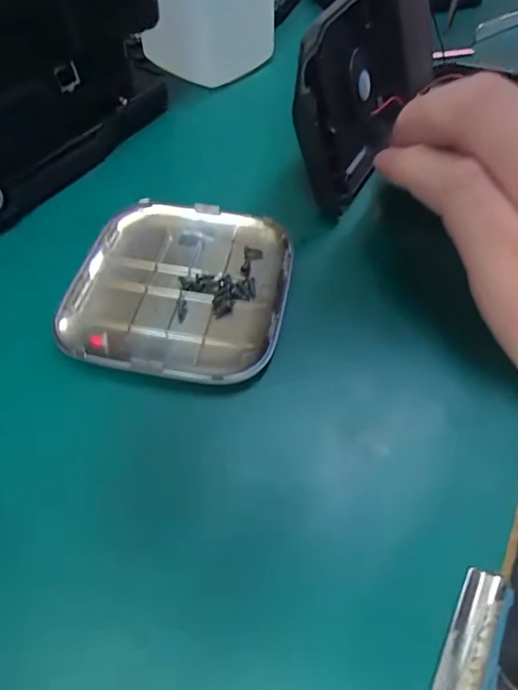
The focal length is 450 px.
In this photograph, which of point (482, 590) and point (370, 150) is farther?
point (370, 150)

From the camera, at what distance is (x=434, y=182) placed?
0.438ft

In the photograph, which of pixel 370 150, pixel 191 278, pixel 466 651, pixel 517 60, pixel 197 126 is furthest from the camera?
pixel 517 60

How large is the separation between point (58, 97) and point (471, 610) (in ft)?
0.685

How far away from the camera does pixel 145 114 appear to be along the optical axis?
0.684ft

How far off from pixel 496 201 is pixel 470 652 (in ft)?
0.364

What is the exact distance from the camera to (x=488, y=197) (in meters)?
0.124

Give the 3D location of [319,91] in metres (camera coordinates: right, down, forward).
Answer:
(0.022, -0.093, 0.165)

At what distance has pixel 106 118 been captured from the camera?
0.627ft

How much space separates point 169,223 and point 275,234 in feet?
0.130

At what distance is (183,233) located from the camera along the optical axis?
166 millimetres

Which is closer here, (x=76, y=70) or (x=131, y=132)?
(x=76, y=70)

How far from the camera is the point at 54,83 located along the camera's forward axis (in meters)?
0.165

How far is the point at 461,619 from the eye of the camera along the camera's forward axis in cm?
10.1

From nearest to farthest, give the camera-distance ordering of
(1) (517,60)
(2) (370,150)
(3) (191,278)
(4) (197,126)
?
(3) (191,278), (2) (370,150), (4) (197,126), (1) (517,60)

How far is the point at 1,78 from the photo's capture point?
147 millimetres

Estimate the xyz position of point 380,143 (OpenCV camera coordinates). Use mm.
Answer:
(54, -90, 199)

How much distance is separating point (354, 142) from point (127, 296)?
0.397ft

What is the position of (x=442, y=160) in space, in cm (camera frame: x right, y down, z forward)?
(5.4, -5.4, 13.2)

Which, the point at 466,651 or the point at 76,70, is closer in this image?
the point at 466,651

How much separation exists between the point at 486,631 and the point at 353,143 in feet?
0.590

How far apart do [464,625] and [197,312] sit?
4.31 inches

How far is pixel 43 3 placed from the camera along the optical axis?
0.146 m
